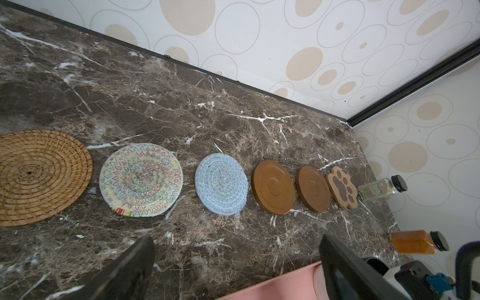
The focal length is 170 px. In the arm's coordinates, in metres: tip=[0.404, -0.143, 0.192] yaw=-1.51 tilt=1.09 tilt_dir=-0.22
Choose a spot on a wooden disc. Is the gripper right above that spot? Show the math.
Wooden disc: at (272, 187)
Where the gripper would land: (172, 257)
Gap right in the picture ≈ 0.180 m
Gap up in the picture ≈ 0.120 m
Picture right, in the arm's axes = (cos(yaw), sin(yaw)) = (cos(-1.51), sin(-1.51)) = (0.061, -0.998)
Picture up, in the arm's axes = (-sin(yaw), cos(yaw)) = (0.998, 0.061)
Move = gap right · picture right + gap up · picture up = 0.180 · (0.061, -0.998) + 0.120 · (0.998, 0.061) = (0.131, -0.172) m
Target = tip + move = (0.404, -0.143) + (0.131, -0.172) = (0.535, -0.315) m
Distance to move = √(0.131² + (-0.172)²) = 0.216 m
Lined up (within 0.02 m)? 0.216 ≥ 0.02, so no
